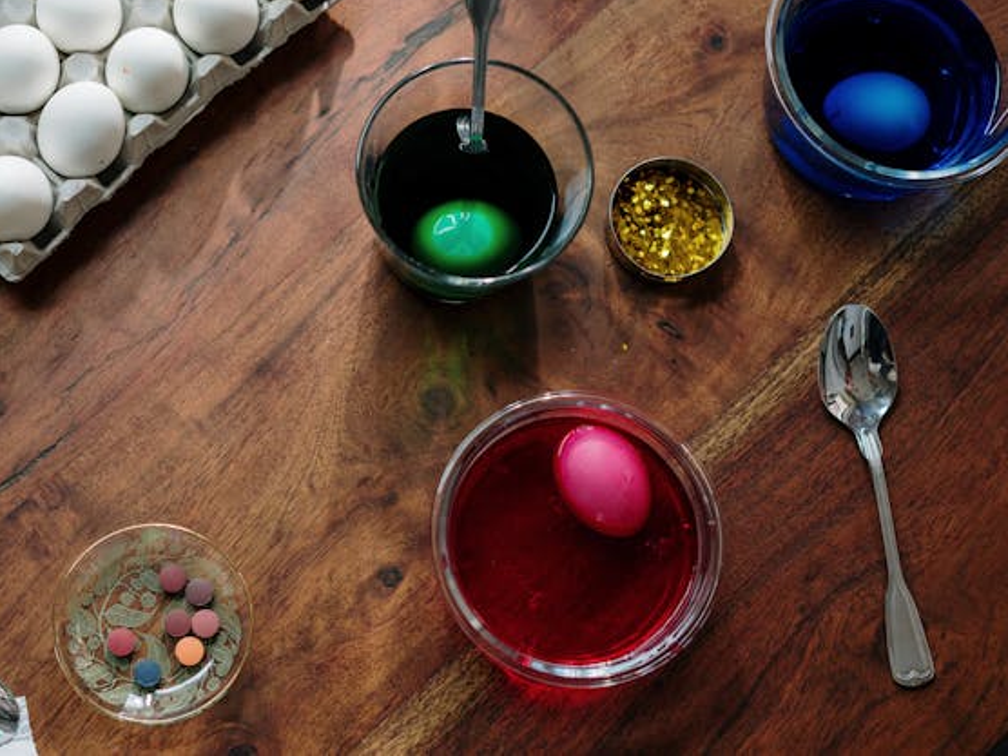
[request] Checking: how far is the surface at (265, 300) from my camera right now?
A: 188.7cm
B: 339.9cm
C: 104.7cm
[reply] C: 104.7cm
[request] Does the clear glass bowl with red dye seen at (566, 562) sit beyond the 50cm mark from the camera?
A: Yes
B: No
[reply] A: Yes
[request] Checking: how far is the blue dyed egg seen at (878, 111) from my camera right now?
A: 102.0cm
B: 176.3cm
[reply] A: 102.0cm
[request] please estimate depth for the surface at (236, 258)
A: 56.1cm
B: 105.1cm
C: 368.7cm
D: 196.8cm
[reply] B: 105.1cm
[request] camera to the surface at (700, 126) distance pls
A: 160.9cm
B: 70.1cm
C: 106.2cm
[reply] C: 106.2cm
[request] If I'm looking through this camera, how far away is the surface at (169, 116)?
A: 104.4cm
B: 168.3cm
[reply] A: 104.4cm
